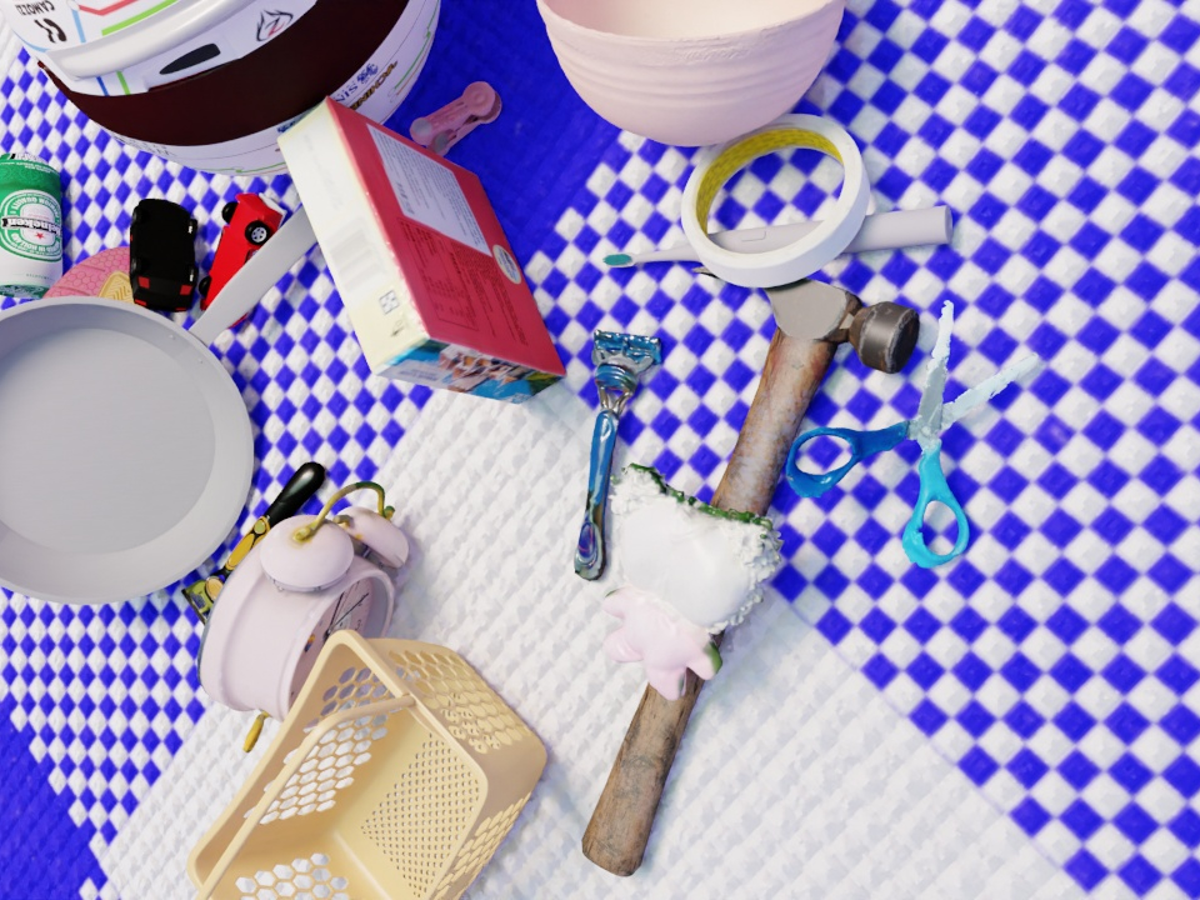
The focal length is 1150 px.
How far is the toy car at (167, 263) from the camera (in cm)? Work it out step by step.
Edges: (164, 199), (163, 313)
Real size ~ 7.8 cm
Size in pixels = sqrt((164 - 163)**2 + (313 - 199)**2) = 114 px
Depth = focal length * real size / size in pixels = 1150 * 7.8 / 114 = 78.7 cm
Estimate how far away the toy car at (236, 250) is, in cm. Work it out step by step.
Edges: (282, 212), (199, 304)
Real size ~ 8.4 cm
Size in pixels = sqrt((282 - 199)**2 + (304 - 212)**2) = 124 px
Depth = focal length * real size / size in pixels = 1150 * 8.4 / 124 = 77.9 cm
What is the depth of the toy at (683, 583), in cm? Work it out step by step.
Edges: (666, 482), (666, 699)
Real size ~ 10.8 cm
Size in pixels = 699 - 482 = 217 px
Depth = focal length * real size / size in pixels = 1150 * 10.8 / 217 = 57.2 cm
